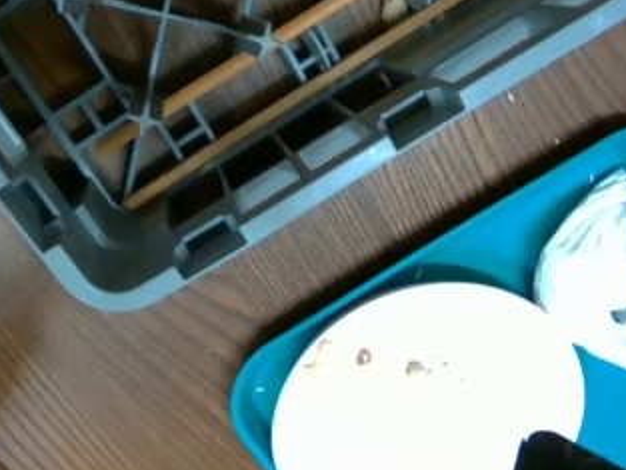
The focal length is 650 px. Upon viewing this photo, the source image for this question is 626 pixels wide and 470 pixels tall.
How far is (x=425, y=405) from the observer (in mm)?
412

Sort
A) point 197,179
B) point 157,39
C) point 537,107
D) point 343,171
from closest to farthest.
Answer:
point 343,171 → point 157,39 → point 197,179 → point 537,107

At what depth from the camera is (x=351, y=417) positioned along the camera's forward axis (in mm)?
405

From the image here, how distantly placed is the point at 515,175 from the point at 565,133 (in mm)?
34

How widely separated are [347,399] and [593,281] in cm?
15.1

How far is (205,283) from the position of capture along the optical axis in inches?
14.31

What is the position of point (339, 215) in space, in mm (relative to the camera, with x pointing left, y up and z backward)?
(-13, 11, -367)

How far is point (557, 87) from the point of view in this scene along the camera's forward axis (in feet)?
1.208

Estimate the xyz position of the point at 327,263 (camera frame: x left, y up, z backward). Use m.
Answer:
(-0.006, -0.016, -0.376)

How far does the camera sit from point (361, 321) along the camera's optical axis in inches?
15.11

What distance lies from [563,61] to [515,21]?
9.5cm

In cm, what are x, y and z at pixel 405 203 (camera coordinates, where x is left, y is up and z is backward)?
(-4.9, 1.8, -37.3)

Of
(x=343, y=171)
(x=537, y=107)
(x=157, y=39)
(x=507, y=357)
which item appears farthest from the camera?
(x=507, y=357)

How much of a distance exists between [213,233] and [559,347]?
0.235 m

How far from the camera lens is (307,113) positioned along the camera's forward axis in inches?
12.83

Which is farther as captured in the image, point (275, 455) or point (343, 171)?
point (275, 455)

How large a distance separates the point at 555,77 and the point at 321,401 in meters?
0.222

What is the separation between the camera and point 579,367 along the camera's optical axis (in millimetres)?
402

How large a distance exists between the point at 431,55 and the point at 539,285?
0.156 metres

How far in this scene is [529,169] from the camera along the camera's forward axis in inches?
15.04

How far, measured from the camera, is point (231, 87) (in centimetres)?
31.9

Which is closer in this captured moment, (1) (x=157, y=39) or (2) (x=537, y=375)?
(1) (x=157, y=39)

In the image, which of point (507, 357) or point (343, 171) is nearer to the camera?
point (343, 171)
